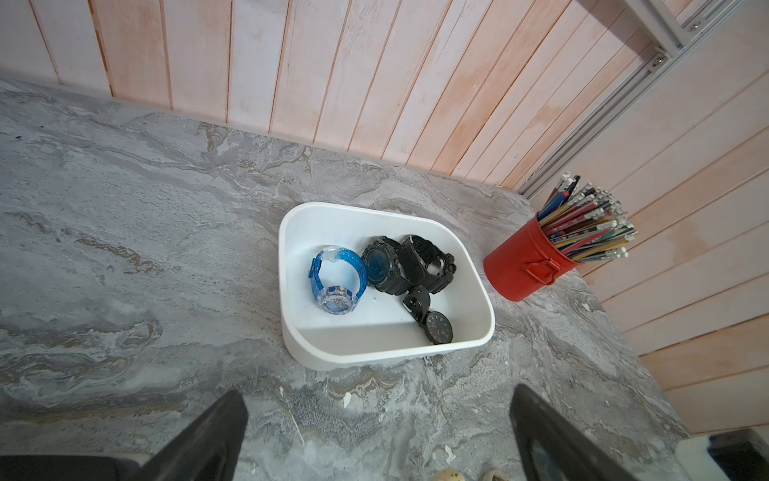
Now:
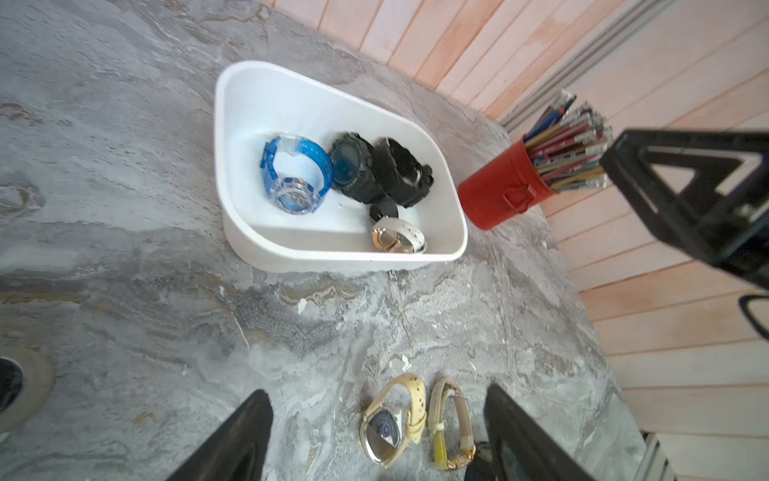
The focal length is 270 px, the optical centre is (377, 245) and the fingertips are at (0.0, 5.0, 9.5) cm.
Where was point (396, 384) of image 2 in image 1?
[439, 479]
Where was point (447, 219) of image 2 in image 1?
[474, 302]
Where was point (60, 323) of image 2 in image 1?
[167, 430]
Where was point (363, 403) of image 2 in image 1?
out of view
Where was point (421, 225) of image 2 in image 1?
[450, 308]
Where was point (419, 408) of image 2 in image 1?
out of view
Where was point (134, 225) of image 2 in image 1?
[218, 341]
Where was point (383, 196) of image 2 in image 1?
[412, 287]
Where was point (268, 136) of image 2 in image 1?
[314, 251]
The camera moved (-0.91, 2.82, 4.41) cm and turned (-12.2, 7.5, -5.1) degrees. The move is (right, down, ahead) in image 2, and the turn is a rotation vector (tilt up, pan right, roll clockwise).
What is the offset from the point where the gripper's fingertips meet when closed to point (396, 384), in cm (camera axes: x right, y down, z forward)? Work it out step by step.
Match in image 1: (439, 479)
Lens distortion: small, but non-square pixels can throw off triangulation
Depth by eye ~ 19.6 cm
Right of the camera ~ 1.3 cm
Down from the camera ~ 9.4 cm
Offset = (right, down, depth) - fingertips = (1.3, 9.4, 19.6) - (0.0, 5.0, 9.5) = (1.3, 4.4, 10.1) cm
Would the fingertips close on that exact spot? no
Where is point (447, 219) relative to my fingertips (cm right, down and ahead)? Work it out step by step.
Match in image 1: (474, 302)
Lens distortion: small, but non-square pixels can throw off triangulation
Depth by eye ~ 30.7 cm
Right of the camera ~ 8.0 cm
Down from the camera ~ -2.8 cm
Offset = (right, down, depth) - fingertips = (8.0, -2.8, 30.7) - (0.0, 5.0, 9.5) = (8.0, -7.8, 21.2) cm
Would the fingertips close on that exact spot? no
